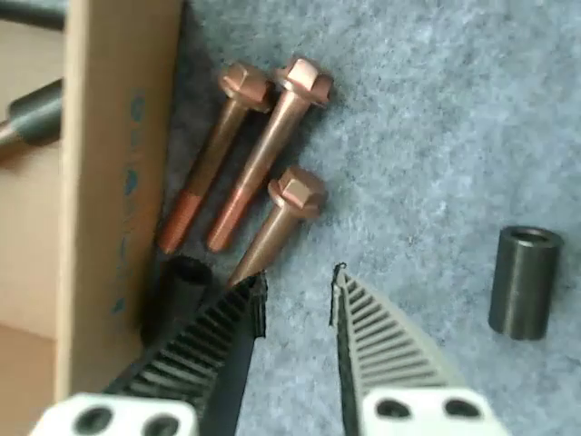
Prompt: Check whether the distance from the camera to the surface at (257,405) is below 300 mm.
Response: yes

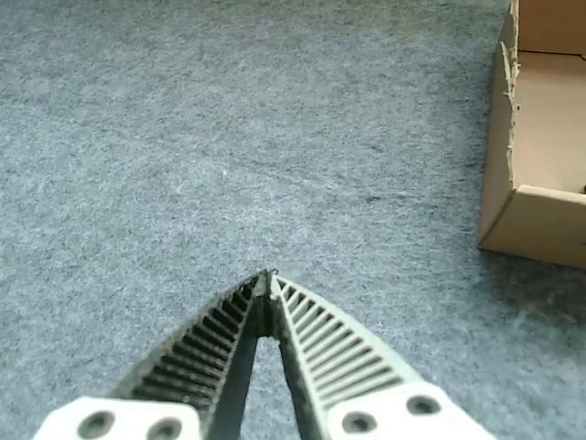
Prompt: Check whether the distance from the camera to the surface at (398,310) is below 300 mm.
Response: yes

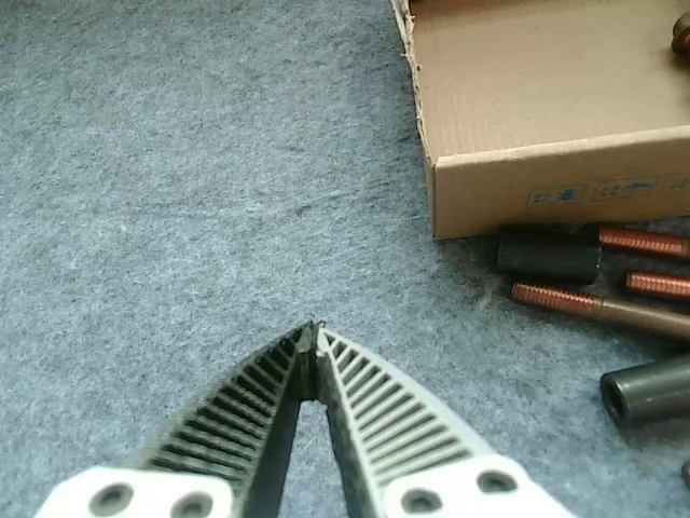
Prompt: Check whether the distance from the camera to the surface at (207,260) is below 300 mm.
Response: yes

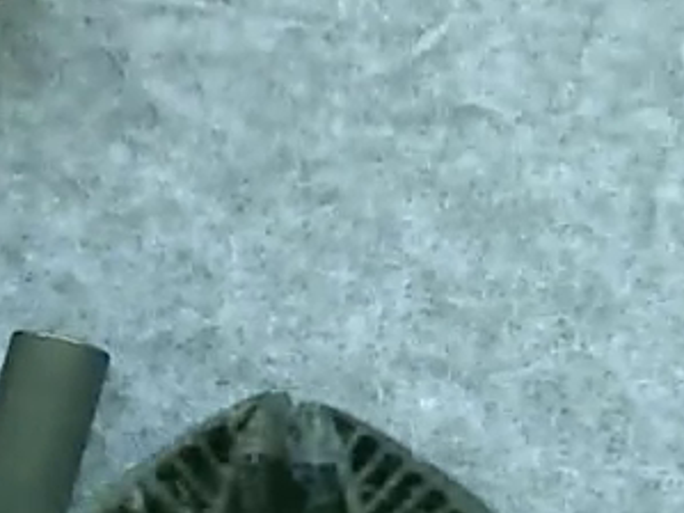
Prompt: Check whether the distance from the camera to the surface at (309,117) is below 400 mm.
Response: yes

